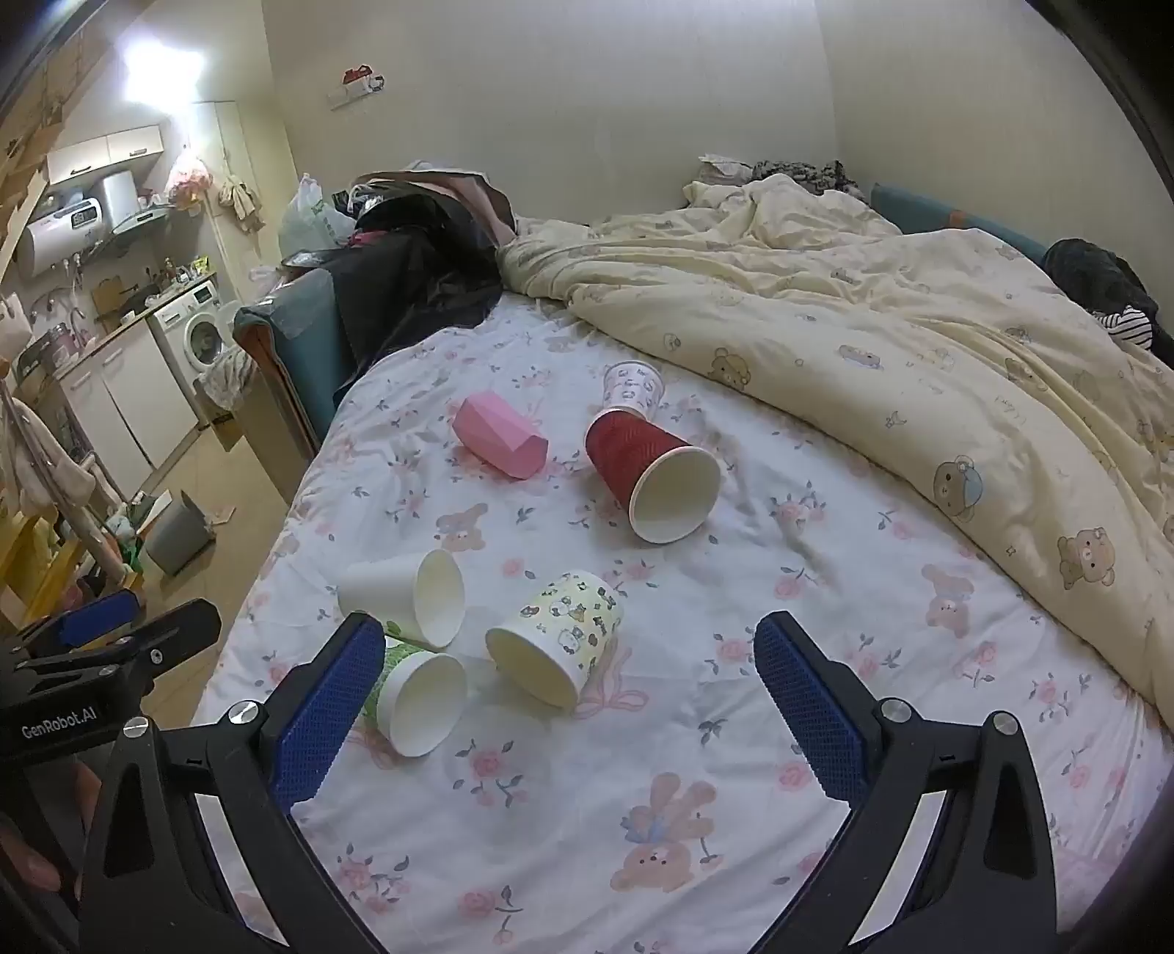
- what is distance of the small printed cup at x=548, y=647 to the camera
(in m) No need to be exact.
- The depth is 0.24 m.
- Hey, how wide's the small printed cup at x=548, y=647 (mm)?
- Roughly 56 mm.
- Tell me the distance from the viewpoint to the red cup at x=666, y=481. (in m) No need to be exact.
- It's roughly 0.35 m from the lens.
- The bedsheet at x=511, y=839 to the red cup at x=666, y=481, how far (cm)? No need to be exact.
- Estimated: 28 cm.
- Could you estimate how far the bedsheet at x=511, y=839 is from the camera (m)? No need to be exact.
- 0.20 m from the camera.
